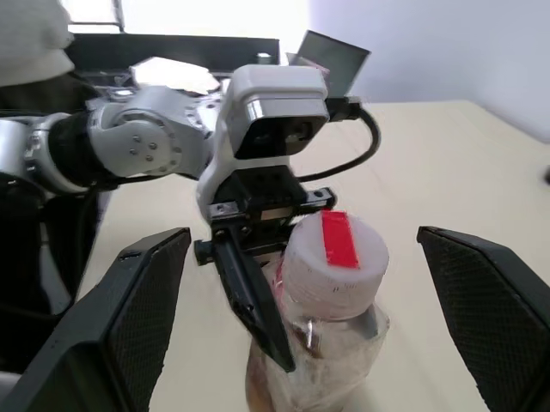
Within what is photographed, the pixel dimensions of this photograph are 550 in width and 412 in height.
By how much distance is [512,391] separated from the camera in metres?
0.064

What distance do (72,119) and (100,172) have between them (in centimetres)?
4.5

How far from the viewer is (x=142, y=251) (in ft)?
0.251

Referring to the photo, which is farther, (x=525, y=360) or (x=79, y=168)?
(x=79, y=168)

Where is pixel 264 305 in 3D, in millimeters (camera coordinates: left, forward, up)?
(3, 152, -44)

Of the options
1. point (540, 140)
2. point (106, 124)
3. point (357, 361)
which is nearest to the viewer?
point (357, 361)

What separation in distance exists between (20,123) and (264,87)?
0.238 metres

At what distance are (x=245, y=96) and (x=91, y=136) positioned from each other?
0.500 ft

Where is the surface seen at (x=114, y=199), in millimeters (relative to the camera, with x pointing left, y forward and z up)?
(205, 441, 13)

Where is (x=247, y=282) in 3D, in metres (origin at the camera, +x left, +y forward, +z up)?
(0.011, 0.162, -0.035)

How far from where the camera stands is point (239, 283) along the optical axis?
0.163 meters

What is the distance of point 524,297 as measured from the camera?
0.063 meters

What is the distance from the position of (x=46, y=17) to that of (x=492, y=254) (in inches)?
19.33

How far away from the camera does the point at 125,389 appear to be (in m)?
0.061

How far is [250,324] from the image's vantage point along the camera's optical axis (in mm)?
153

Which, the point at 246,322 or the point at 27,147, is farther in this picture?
the point at 27,147

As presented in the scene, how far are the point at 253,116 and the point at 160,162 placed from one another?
0.129 m

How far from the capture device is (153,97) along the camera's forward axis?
24.8 cm

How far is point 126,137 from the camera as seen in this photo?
24.1 cm

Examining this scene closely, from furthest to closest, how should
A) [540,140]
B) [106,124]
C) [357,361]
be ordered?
[540,140]
[106,124]
[357,361]

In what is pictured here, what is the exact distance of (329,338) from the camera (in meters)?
0.138

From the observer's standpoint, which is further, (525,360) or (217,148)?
(217,148)

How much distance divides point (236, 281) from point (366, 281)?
0.224ft
